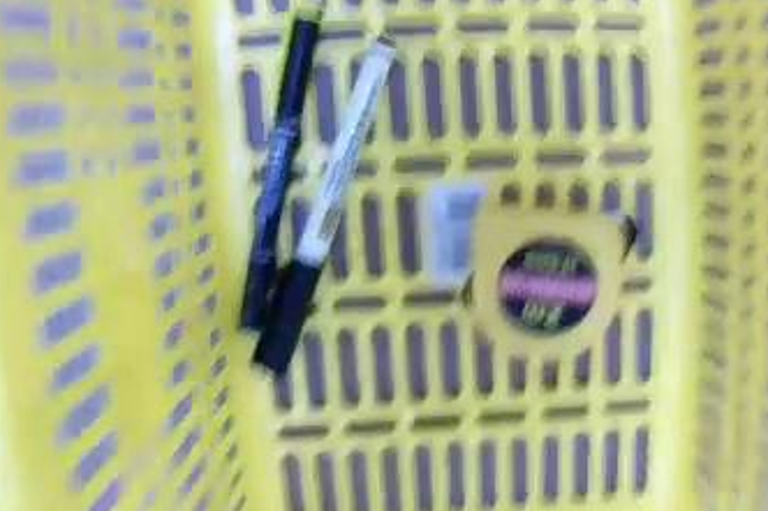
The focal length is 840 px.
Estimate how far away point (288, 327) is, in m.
0.326
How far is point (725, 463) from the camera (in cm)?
31.1
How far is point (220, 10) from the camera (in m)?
0.300
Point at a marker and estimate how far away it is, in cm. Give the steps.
Position in the image: (301, 276)
Edges: (268, 368), (386, 39)
Size in the image = √((386 − 268)² + (368 − 39)²) = 350 px
Actual size ≈ 13.5 cm
Depth = focal length × actual size ÷ size in the image = 840 × 13.5 ÷ 350 = 32.4 cm
